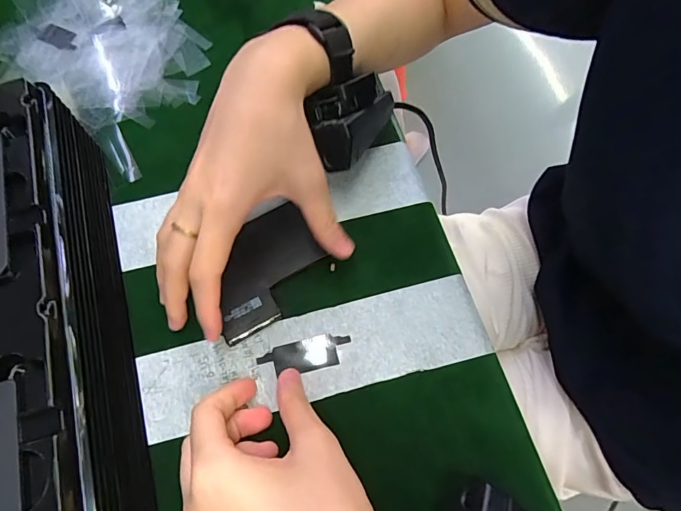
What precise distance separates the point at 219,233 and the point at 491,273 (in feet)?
0.986

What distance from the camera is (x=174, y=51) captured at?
35.4cm

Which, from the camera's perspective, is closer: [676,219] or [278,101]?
[278,101]

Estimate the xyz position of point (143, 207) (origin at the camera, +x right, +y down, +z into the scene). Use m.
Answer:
(-0.138, -0.034, 0.298)

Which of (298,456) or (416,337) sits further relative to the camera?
(416,337)

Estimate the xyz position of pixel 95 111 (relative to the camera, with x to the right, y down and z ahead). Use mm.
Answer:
(-190, -112, 328)

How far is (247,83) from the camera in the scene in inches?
9.34

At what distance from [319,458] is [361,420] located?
5.2 cm

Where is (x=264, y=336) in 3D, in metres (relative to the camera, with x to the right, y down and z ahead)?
(-0.047, 0.050, 0.269)

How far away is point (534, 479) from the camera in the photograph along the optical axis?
0.236 metres

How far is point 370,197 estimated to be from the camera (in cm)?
30.7

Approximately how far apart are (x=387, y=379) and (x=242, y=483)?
0.105m

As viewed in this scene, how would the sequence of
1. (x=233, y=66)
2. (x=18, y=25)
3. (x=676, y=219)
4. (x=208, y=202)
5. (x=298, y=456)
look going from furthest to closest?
1. (x=18, y=25)
2. (x=676, y=219)
3. (x=233, y=66)
4. (x=208, y=202)
5. (x=298, y=456)

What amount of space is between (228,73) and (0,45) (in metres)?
0.261

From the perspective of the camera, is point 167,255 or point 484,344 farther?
point 484,344

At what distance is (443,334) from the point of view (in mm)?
274

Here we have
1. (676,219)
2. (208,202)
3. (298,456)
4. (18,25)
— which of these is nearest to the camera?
(298,456)

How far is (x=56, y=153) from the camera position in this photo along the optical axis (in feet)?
0.809

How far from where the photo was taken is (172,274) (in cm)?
24.3

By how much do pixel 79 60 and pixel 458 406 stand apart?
380mm

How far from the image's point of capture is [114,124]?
0.324m

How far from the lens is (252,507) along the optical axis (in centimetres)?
17.9

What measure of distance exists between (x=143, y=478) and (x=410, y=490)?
0.145 metres
